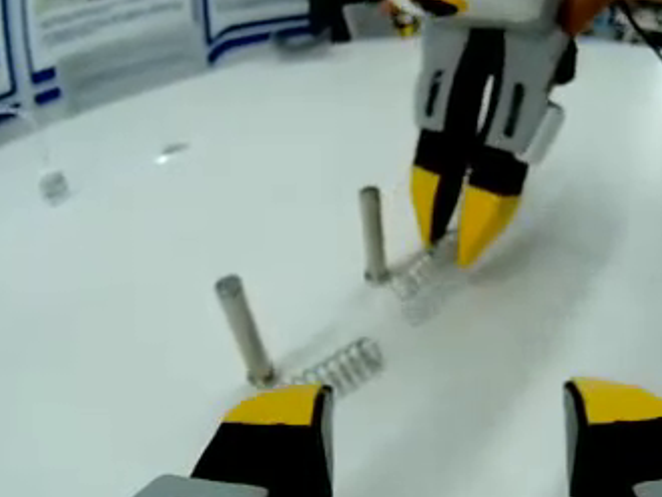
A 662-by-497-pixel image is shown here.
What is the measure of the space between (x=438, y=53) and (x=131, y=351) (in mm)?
241

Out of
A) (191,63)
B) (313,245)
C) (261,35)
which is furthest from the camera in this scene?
(261,35)

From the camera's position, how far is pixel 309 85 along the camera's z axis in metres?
0.751

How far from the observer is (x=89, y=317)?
0.253 metres

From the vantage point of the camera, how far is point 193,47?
1.068 meters

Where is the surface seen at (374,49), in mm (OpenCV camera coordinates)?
(105, -568, 1123)

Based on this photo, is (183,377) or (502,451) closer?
(502,451)

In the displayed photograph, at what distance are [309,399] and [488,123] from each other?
0.508 feet

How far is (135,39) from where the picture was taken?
97.1 centimetres

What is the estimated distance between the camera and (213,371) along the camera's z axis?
0.210m

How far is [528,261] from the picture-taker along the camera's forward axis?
247 mm

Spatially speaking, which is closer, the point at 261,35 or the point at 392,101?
the point at 392,101

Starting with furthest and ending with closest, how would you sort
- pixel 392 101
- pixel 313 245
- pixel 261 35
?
1. pixel 261 35
2. pixel 392 101
3. pixel 313 245

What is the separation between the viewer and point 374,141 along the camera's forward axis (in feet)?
1.507

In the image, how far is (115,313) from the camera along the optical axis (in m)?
0.256

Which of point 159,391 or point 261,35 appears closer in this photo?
point 159,391

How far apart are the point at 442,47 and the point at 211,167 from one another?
0.308m

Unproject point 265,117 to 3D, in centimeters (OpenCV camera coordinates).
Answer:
(-9.9, -18.3, 58.9)

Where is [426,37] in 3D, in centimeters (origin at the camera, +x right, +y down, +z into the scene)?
(4.9, -11.6, 21.0)

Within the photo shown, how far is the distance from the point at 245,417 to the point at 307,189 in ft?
0.972

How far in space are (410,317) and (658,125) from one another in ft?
1.597

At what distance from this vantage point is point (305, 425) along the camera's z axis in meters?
0.092

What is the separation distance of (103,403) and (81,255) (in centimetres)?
17.0
